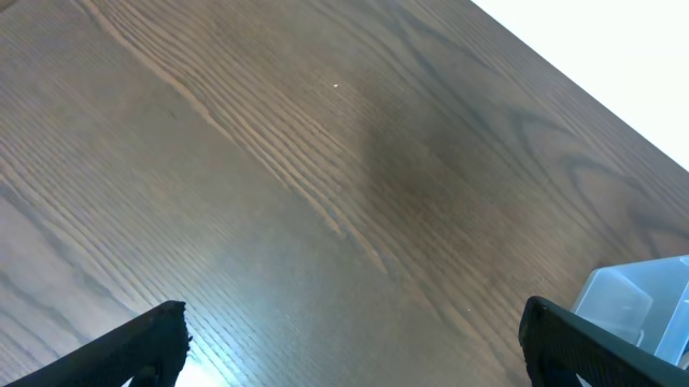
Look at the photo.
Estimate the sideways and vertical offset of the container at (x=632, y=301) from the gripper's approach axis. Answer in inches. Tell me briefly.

The gripper should go 12.8 inches right and 8.3 inches down.

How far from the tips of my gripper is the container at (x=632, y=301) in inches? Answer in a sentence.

The straight-line distance between the gripper tips and the container is 17.7 inches.

